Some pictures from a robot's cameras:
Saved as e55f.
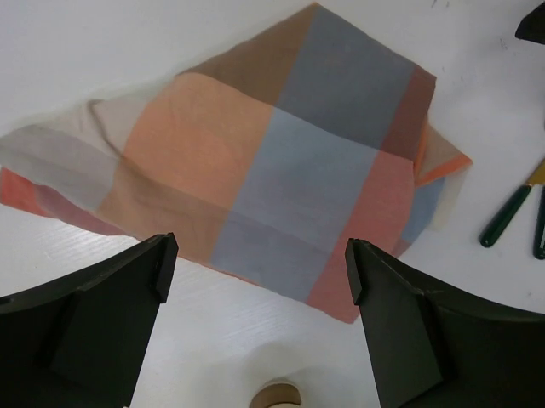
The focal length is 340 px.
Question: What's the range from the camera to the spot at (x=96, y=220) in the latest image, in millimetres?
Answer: 306 millimetres

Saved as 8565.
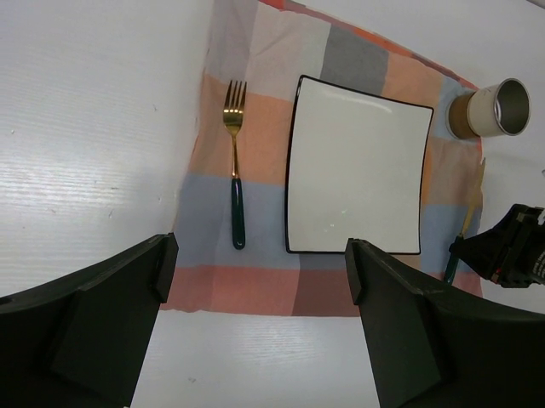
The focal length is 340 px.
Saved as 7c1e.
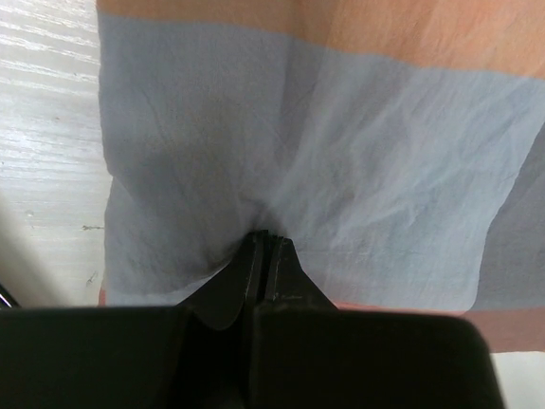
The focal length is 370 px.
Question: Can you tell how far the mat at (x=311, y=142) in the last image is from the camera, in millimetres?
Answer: 125 millimetres

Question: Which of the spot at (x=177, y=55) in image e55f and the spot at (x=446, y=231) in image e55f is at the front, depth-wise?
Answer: the spot at (x=177, y=55) in image e55f

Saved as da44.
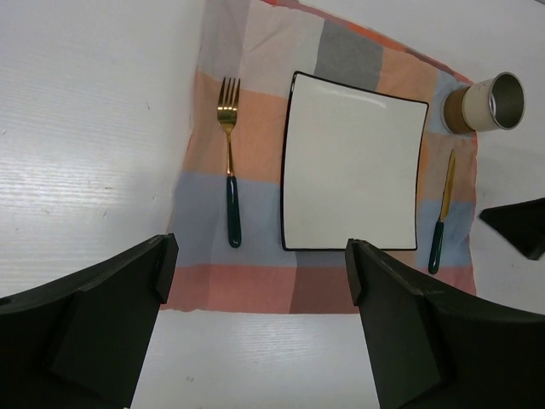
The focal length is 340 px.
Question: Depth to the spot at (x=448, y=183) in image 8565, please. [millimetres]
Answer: 505 millimetres

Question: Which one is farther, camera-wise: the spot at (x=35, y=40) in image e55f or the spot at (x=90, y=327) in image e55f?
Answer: the spot at (x=35, y=40) in image e55f

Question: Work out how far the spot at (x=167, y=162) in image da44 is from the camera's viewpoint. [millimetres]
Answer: 365 millimetres

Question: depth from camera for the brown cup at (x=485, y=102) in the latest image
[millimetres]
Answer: 442 millimetres

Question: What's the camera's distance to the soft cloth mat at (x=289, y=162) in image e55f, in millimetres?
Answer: 322 millimetres

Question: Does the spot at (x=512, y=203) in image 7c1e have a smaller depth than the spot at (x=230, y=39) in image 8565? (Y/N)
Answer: Y

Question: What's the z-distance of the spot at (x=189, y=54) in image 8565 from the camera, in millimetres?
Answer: 370 millimetres

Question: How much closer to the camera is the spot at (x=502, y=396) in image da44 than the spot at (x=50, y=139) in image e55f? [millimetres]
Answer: 229 millimetres

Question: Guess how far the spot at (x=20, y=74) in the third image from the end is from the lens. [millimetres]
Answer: 312 millimetres

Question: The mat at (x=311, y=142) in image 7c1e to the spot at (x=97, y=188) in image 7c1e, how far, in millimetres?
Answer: 72 millimetres

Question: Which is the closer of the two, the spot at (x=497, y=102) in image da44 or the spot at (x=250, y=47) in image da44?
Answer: the spot at (x=250, y=47) in image da44

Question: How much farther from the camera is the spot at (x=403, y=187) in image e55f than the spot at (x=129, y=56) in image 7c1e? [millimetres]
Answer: 230 millimetres

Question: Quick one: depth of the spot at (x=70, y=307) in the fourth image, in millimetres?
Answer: 79 millimetres

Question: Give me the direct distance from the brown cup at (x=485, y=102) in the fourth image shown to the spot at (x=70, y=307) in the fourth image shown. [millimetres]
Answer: 519 millimetres

